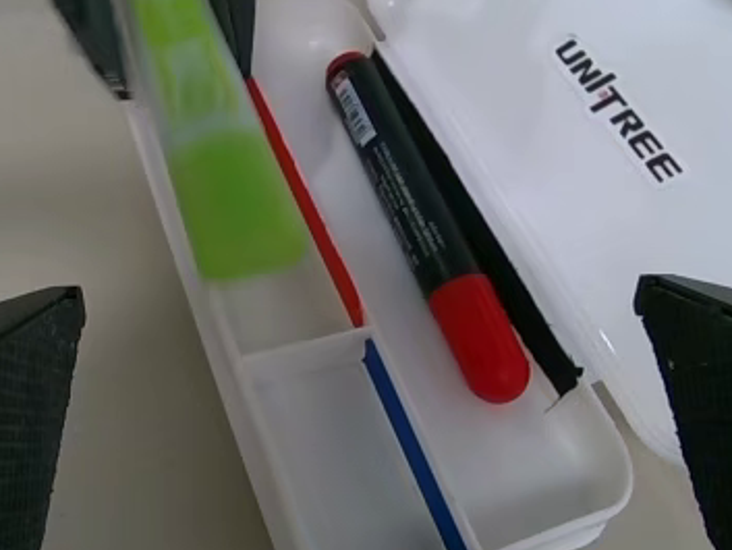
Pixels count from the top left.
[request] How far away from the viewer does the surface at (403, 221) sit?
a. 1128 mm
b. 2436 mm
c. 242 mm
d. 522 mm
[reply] c.
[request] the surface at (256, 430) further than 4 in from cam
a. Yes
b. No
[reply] a.
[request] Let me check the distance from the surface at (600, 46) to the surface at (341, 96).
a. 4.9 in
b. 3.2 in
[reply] b.
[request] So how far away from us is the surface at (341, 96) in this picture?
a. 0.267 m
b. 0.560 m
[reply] a.
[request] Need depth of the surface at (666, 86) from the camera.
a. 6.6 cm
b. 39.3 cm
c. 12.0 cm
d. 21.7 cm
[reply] d.
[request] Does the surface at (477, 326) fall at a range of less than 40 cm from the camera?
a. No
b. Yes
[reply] b.
